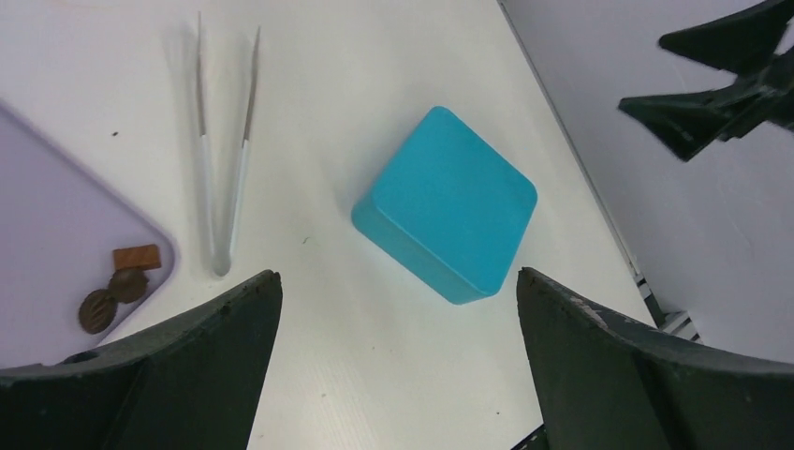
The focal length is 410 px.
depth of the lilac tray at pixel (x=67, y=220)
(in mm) 346 mm or so.
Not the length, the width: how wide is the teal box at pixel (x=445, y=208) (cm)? Around 18.3 cm, I'd say.
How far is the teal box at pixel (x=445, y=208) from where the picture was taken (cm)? It's roughly 45.9 cm from the lens.
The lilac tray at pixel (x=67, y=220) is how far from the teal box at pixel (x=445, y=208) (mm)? About 356 mm.
